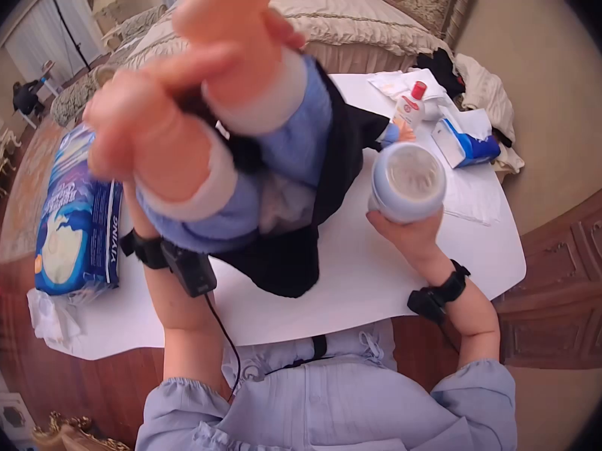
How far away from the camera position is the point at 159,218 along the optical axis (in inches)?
4.17

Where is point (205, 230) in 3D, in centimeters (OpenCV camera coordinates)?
(-5.4, 0.3, 12.2)

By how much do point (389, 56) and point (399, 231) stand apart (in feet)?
4.183

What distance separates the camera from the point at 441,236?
0.372m

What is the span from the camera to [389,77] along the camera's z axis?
45.8 centimetres

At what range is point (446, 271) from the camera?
264 mm

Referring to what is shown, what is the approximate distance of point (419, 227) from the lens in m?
0.239

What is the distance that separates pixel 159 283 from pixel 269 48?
0.714 feet

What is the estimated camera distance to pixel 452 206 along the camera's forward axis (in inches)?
14.80

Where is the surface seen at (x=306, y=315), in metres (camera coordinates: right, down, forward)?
(0.008, 0.124, 0.301)

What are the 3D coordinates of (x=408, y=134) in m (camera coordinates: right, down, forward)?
(0.184, -0.153, 0.338)

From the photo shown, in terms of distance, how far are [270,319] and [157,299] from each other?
0.517ft

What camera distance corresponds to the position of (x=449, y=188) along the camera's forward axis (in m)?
0.386

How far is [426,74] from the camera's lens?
40.4 centimetres

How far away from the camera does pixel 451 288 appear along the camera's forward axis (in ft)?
0.873
